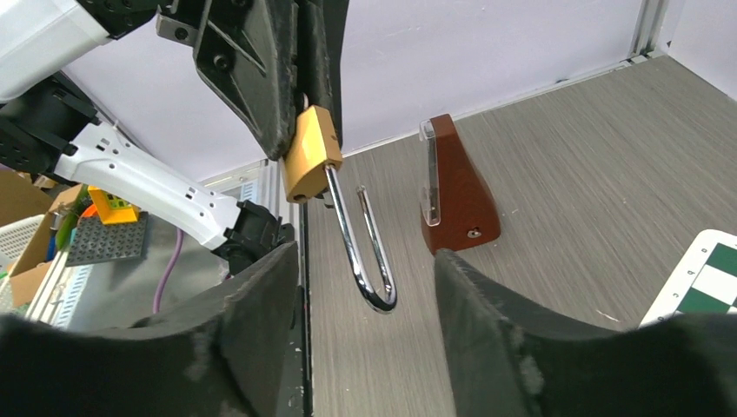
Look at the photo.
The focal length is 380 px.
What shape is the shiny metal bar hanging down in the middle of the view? A long, narrow U shape.
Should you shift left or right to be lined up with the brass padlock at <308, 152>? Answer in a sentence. With the gripper as reference, the brass padlock at <308, 152> sits to the left.
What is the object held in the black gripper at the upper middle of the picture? It is a brass padlock with a long silver shackle.
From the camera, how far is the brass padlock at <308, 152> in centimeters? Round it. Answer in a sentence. From the lens, the brass padlock at <308, 152> is about 14 centimeters away.
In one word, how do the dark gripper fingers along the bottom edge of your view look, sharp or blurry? Blurry
